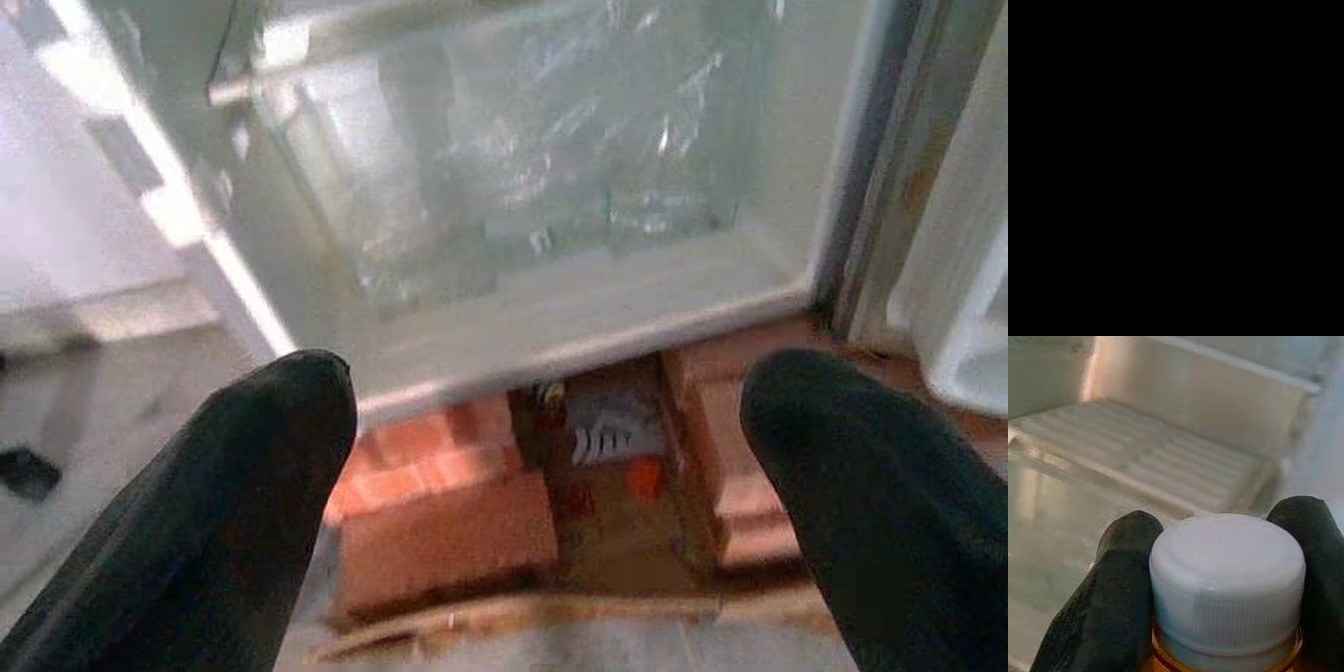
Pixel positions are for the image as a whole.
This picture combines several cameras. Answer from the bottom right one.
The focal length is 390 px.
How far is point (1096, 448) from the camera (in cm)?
41.9
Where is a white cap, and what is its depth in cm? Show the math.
Location: (1225, 578)
Endpoints: (1153, 595), (1301, 595)
Apparent size = 1301 − 1153 = 148 px
Physical size ≈ 2.6 cm
Depth = focal length × physical size ÷ apparent size = 390 × 2.6 ÷ 148 = 6.9 cm
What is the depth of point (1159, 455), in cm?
44.6
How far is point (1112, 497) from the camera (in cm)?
41.3
